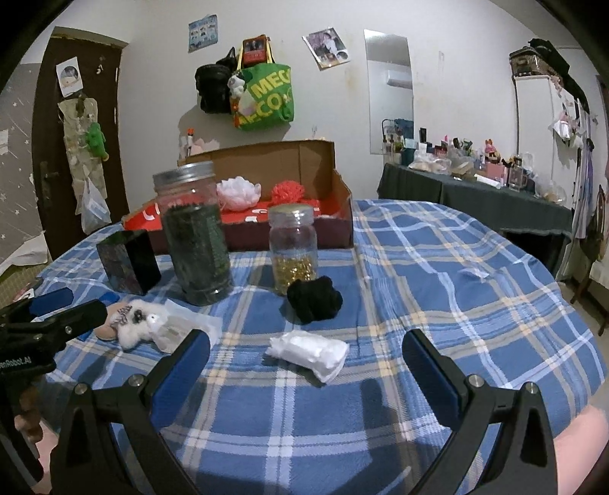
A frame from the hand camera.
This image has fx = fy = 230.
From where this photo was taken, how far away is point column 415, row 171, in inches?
36.1 in

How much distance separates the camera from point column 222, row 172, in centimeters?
49.4 cm

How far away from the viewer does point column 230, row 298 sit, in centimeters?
21.4 cm

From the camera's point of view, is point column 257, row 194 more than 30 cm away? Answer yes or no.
yes

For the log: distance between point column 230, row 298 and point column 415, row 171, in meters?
1.011 m

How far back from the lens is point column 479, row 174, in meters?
0.931 m

